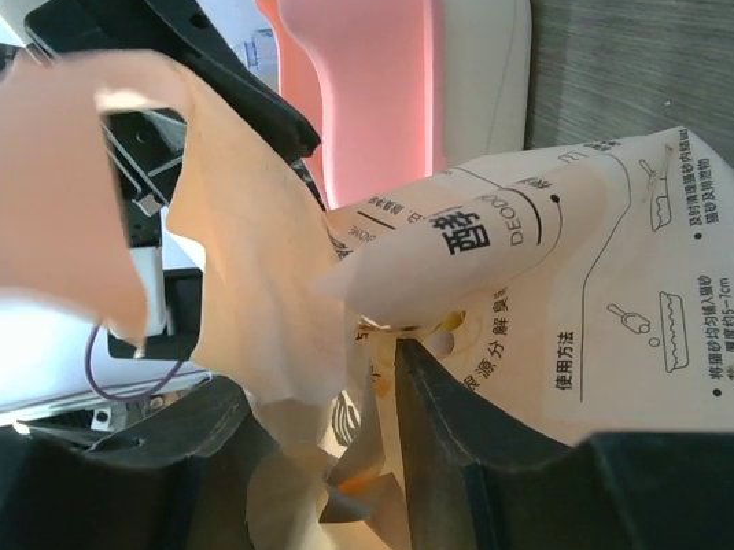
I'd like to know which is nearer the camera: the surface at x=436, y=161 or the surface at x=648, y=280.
surface at x=648, y=280
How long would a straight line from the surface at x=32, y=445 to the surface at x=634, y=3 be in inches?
12.2
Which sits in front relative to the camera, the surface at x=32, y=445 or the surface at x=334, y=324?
surface at x=32, y=445
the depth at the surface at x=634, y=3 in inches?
10.3
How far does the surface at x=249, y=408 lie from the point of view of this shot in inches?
3.7
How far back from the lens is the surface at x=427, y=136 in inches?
13.0
